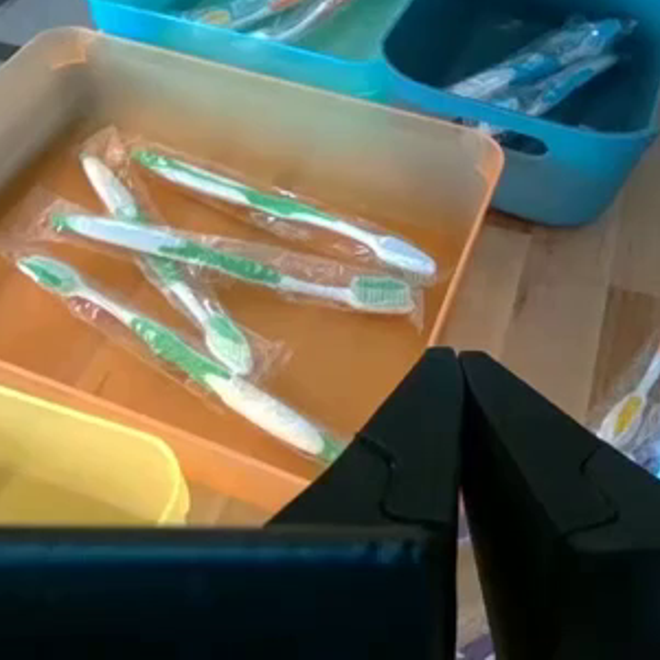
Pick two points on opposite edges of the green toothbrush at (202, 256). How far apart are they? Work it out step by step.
True size ≈ 18.5 cm
Edges: (52, 224), (412, 301)
Apparent size = √((412 - 52)² + (301 - 224)²) = 368 px
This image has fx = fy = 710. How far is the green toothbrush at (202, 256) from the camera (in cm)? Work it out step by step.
Distance = focal length · true size / apparent size = 710 · 18.5 / 368 = 35.7 cm
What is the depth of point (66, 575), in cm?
3.4
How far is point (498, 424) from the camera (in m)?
0.079
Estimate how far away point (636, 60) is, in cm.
45.7
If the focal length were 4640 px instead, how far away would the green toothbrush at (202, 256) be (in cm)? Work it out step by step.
Distance = focal length · true size / apparent size = 4640 · 18.5 / 368 = 233.3 cm
